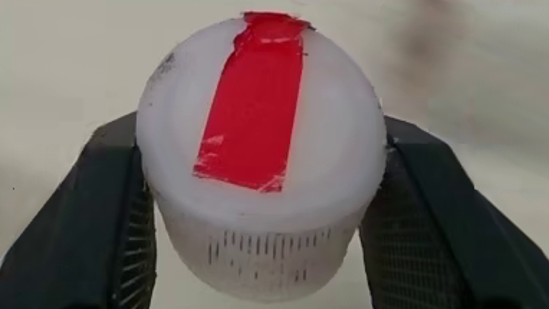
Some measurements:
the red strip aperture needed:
0.011 m
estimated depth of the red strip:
0.070 m
